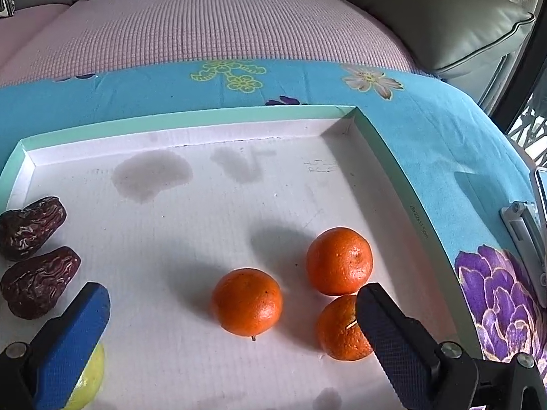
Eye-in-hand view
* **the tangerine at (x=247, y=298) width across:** 0.034 metres
